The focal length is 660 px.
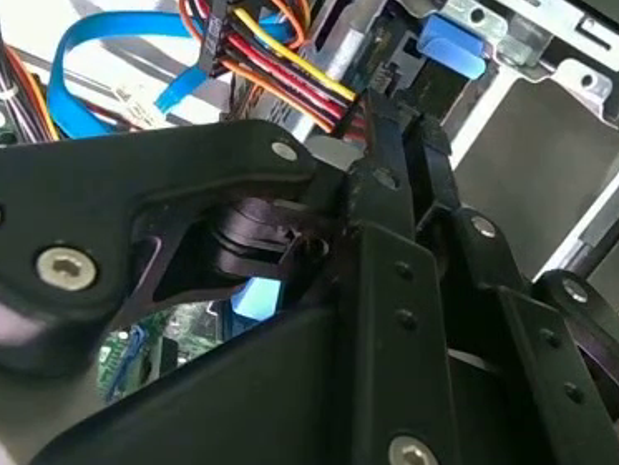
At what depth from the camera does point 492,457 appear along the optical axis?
8.1cm

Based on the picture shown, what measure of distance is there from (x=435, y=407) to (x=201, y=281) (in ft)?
0.18

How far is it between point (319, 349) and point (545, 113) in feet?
0.62

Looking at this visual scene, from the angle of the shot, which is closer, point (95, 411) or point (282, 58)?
point (95, 411)

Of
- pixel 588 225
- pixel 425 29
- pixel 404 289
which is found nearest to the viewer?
pixel 404 289

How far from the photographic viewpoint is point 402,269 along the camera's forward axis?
95mm

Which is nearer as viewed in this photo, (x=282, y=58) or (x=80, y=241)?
(x=80, y=241)

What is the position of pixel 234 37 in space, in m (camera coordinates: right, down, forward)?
(-0.019, -0.049, 0.164)

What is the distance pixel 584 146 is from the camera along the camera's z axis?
0.20 metres

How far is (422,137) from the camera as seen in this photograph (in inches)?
5.98

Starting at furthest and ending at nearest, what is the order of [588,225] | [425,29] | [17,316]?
1. [588,225]
2. [425,29]
3. [17,316]

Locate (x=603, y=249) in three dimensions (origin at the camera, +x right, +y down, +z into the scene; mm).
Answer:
(81, 5, 176)

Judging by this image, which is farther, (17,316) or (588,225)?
(588,225)

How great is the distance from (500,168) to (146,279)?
7.45 inches

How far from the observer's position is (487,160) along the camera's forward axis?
271 millimetres

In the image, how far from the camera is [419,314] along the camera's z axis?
0.285 feet

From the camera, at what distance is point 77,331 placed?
0.234ft

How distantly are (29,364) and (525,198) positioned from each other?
0.19 m

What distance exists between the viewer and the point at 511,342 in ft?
0.30

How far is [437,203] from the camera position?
5.35 inches

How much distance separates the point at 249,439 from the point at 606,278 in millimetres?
141

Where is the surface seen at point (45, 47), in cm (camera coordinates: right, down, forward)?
(-12.1, -8.6, 30.3)

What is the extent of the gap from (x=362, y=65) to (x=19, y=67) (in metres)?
0.14
